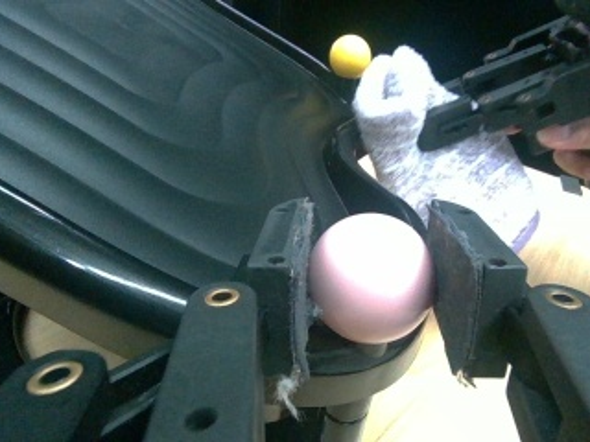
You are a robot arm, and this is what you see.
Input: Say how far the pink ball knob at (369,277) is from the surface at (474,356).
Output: Roughly 28 mm.
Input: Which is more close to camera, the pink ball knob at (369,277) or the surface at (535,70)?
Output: Closer: the pink ball knob at (369,277)
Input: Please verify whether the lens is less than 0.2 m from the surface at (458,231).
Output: Yes.
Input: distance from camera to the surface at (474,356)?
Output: Roughly 75 mm.
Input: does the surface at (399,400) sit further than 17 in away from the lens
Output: No.
